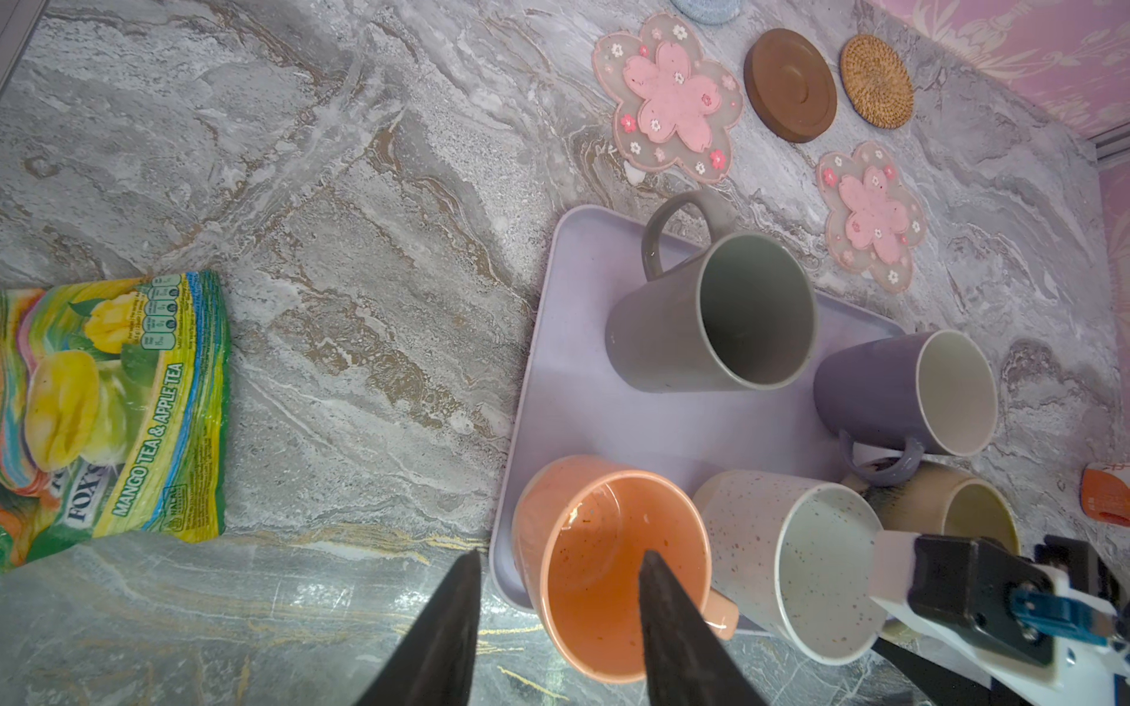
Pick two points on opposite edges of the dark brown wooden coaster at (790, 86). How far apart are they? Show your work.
True size ≈ 10.7 cm
Opposite edges: (757, 40), (823, 131)
Size in pixels = sqrt((823 - 757)^2 + (131 - 40)^2) = 112 px
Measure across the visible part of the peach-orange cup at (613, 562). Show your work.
True size ≈ 9.1 cm
Opposite edges: (532, 601), (702, 521)
Size in pixels = sqrt((702 - 532)^2 + (601 - 521)^2) = 188 px
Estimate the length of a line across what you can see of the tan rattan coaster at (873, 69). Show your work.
True size ≈ 10.6 cm
Opposite edges: (854, 37), (899, 126)
Size in pixels = sqrt((899 - 854)^2 + (126 - 37)^2) = 100 px
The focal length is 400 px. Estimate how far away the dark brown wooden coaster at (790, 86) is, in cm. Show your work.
Depth = focal length * true size / size in pixels = 400 * 10.7 / 112 = 38.2 cm
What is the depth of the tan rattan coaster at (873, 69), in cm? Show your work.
Depth = focal length * true size / size in pixels = 400 * 10.6 / 100 = 42.4 cm
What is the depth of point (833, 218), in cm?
39.9
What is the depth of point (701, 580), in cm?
20.2
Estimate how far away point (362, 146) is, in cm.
27.2
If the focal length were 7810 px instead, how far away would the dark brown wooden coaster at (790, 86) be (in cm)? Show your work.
Depth = focal length * true size / size in pixels = 7810 * 10.7 / 112 = 746.1 cm
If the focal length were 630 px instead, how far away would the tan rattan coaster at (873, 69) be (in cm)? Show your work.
Depth = focal length * true size / size in pixels = 630 * 10.6 / 100 = 66.8 cm
